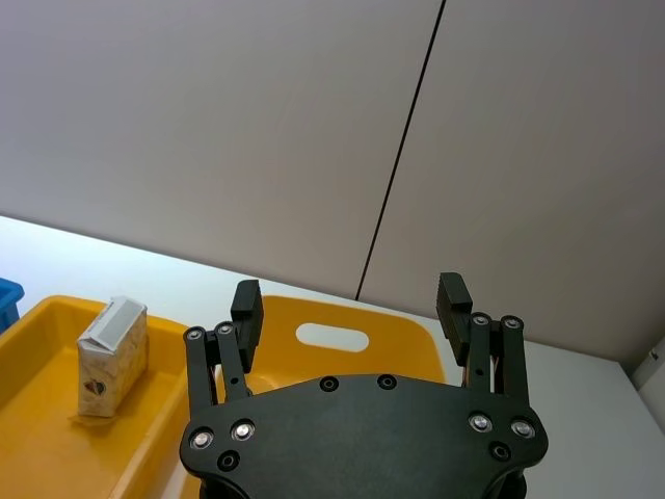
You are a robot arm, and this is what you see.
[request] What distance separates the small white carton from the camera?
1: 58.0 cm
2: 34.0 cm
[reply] 2
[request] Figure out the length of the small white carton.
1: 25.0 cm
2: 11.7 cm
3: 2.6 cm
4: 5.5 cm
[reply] 2
